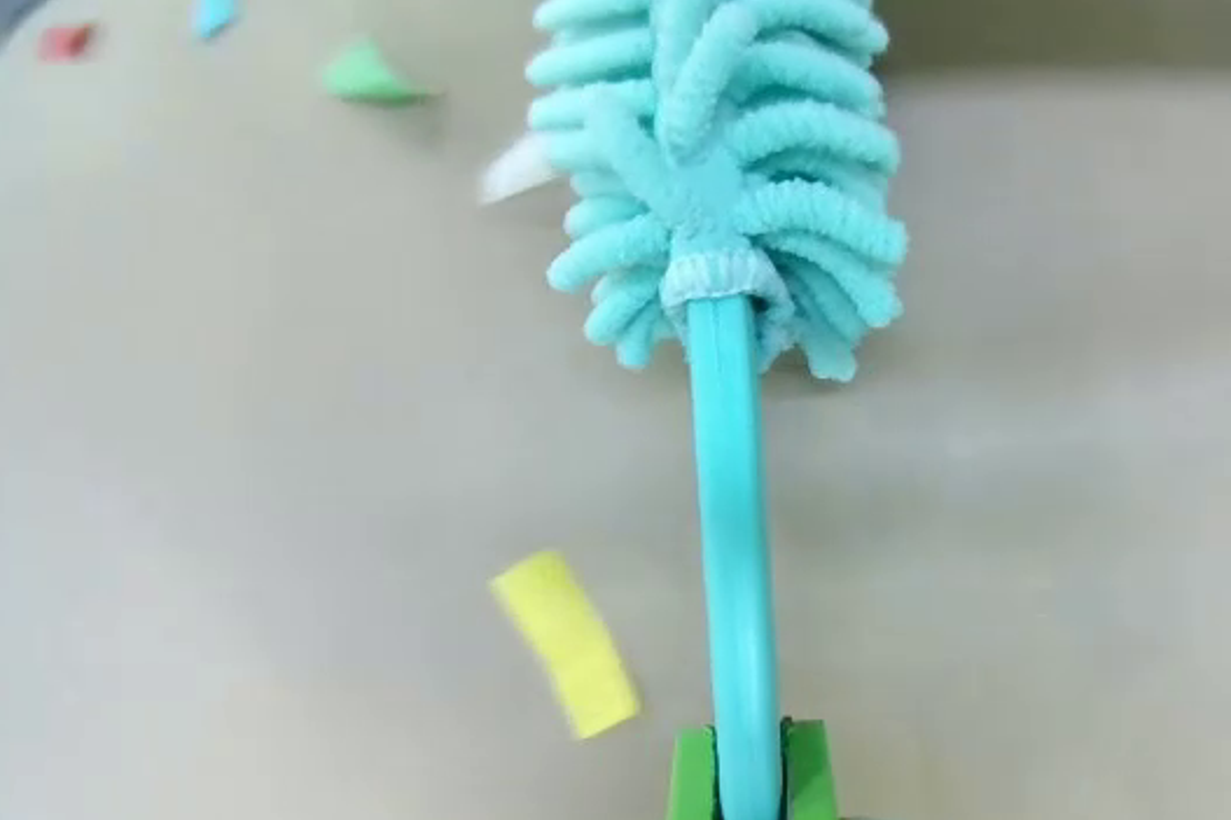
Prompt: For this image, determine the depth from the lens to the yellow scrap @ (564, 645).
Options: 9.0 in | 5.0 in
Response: 9.0 in

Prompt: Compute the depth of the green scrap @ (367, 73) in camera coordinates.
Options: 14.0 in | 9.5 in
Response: 9.5 in

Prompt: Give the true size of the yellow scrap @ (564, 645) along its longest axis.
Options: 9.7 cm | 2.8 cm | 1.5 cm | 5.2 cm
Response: 5.2 cm

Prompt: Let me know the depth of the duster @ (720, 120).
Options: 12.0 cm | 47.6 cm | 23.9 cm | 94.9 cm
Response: 12.0 cm

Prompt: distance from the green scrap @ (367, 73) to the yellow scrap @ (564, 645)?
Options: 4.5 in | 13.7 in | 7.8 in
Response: 7.8 in

